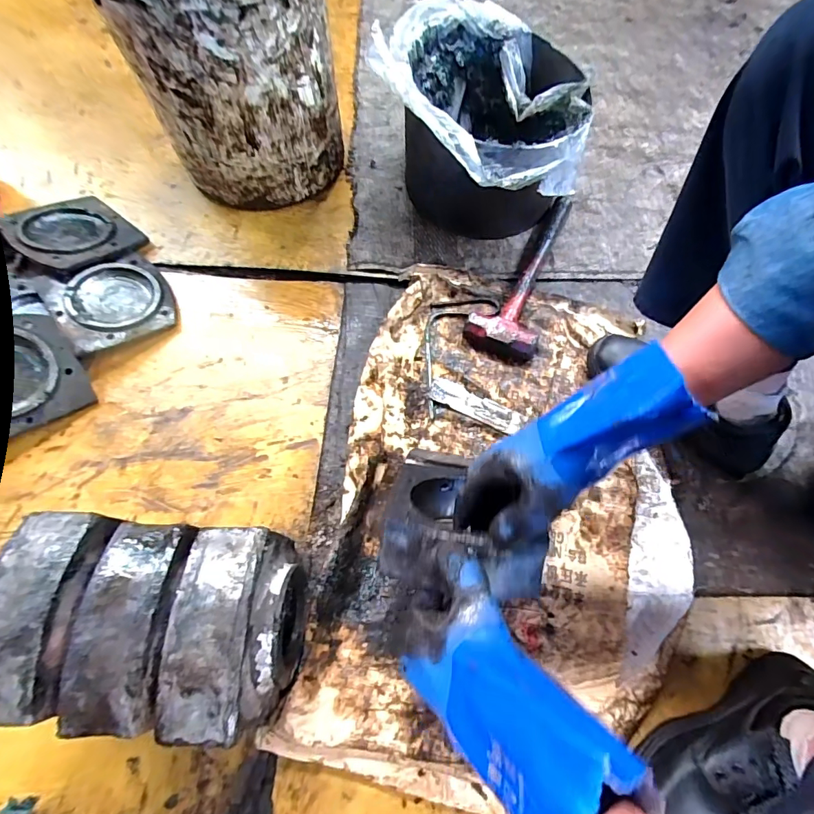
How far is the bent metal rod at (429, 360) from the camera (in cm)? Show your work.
Edges: (491, 300), (429, 414)
Actual span ≈ 18.6 cm
Span in the image = √((491 − 429)² + (414 − 300)²) = 130 px
Focal length ≈ 450 px
Distance from the camera = focal length × actual span / span in the image = 450 × 18.6 / 130 = 64.4 cm
